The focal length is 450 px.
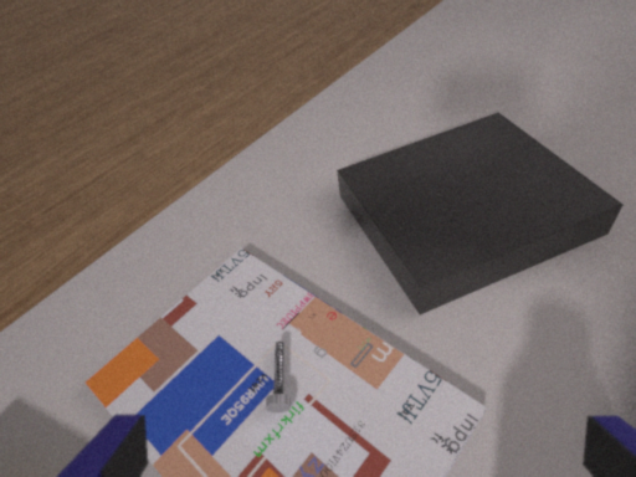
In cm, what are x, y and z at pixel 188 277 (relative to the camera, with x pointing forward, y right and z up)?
(35.1, -10.2, -3.1)

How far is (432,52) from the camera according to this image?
1.782 feet

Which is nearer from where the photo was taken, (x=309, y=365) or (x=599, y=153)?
(x=309, y=365)

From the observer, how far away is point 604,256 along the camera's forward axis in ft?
1.03

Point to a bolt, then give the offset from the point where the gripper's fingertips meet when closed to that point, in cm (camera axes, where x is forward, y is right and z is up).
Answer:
[278,400], offset (14.3, -3.3, -4.3)

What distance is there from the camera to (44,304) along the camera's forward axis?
1.154 ft

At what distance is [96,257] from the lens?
1.43m

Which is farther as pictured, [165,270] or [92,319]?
[165,270]

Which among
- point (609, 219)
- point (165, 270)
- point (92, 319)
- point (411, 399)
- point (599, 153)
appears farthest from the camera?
point (599, 153)

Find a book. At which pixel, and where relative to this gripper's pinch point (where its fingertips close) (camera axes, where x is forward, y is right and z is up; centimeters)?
(326, 380), offset (16.2, -0.6, -3.8)

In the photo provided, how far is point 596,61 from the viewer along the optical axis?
0.48m

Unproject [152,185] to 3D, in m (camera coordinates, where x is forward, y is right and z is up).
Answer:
(1.642, -0.611, 0.195)

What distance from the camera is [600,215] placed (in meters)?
0.30

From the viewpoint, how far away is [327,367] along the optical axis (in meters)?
0.27

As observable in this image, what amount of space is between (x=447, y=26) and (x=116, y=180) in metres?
1.45

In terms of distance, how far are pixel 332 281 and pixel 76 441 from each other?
0.19 meters

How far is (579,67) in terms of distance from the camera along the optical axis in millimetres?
480

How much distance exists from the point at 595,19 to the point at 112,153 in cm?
174.0

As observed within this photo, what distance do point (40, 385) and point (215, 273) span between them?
0.452 feet

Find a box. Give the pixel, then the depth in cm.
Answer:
(472, 209), 31.8 cm
